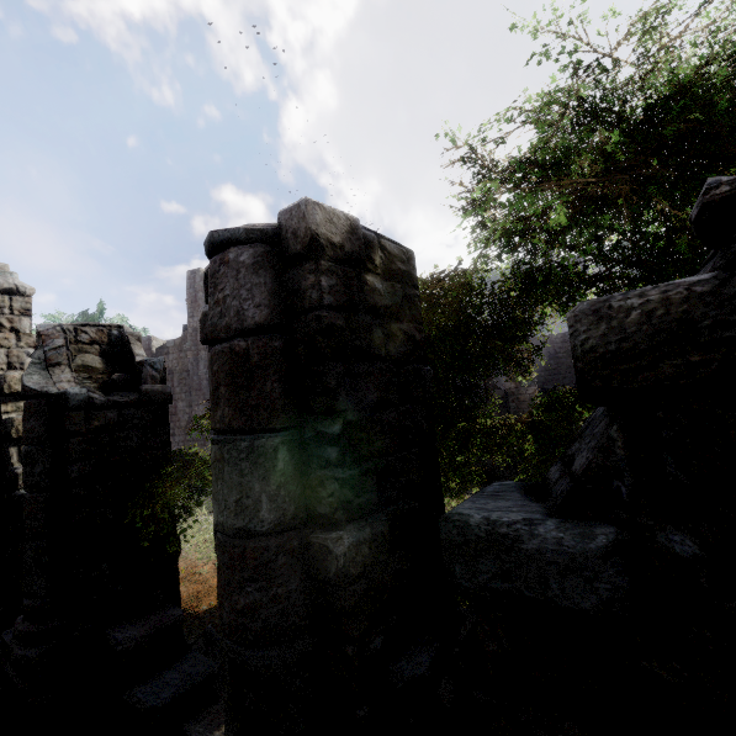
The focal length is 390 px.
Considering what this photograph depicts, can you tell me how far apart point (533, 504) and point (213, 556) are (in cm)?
1277

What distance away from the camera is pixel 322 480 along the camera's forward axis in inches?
95.9

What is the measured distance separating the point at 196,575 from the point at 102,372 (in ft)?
24.4

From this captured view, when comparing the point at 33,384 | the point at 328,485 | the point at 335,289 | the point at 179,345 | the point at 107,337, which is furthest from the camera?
the point at 179,345

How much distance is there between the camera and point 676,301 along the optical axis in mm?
1562

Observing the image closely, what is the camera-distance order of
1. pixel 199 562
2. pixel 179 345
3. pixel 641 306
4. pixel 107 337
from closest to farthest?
pixel 641 306, pixel 107 337, pixel 199 562, pixel 179 345

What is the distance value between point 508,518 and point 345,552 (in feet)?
3.11

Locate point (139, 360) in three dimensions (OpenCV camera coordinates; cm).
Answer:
(-367, -13, 640)

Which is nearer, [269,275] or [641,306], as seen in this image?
[641,306]

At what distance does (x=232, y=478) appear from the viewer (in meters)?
2.44

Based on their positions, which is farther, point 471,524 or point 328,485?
point 328,485

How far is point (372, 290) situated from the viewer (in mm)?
2903

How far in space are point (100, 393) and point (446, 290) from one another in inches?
199

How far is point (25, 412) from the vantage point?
536 centimetres

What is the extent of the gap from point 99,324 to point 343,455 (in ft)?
19.9

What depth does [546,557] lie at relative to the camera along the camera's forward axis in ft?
5.98

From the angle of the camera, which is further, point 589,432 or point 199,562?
point 199,562

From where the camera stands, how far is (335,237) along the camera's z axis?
2.60 metres

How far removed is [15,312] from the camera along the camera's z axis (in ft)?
30.6

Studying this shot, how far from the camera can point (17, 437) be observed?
312 inches

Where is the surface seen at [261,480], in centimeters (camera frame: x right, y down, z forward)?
(-64, 68, 241)

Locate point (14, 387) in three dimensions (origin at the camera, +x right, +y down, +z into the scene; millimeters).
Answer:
(-7384, 403, 8345)

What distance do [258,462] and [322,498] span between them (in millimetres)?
448
